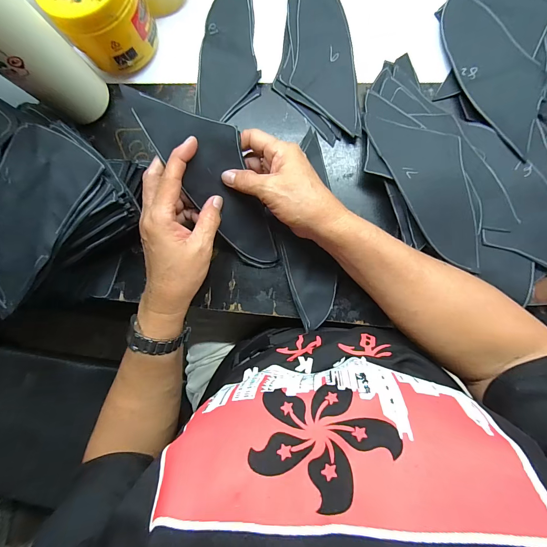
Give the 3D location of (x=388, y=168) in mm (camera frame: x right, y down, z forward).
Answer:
(117, -109, 303)

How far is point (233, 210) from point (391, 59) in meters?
0.251

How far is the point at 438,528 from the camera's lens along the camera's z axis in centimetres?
15.7

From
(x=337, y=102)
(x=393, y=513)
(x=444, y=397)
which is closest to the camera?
(x=393, y=513)

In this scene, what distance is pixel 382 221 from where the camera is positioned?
0.340 meters

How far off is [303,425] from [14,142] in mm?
351

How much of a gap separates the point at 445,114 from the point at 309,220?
201 mm

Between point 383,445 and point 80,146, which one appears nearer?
point 383,445

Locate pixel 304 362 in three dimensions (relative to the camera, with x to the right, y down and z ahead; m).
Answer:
(0.028, 0.079, 0.280)

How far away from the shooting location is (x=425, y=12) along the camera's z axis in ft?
1.086

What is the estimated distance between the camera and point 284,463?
0.634 ft

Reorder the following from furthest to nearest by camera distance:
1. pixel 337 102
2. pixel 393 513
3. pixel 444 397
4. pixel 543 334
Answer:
1. pixel 337 102
2. pixel 543 334
3. pixel 444 397
4. pixel 393 513

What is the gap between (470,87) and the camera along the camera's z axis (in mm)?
315

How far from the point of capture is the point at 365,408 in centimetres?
20.9

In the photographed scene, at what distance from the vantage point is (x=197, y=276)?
0.281 meters

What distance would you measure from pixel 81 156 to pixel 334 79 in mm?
283

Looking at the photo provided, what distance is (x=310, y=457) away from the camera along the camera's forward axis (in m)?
0.194

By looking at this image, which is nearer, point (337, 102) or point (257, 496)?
point (257, 496)

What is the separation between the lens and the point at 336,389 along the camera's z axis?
0.226 m

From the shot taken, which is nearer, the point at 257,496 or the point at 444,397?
the point at 257,496

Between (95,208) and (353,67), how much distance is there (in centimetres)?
31.8

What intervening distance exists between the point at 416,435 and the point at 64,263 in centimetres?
34.1

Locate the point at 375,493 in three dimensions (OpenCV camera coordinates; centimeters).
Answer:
(5.4, 11.6, 17.2)
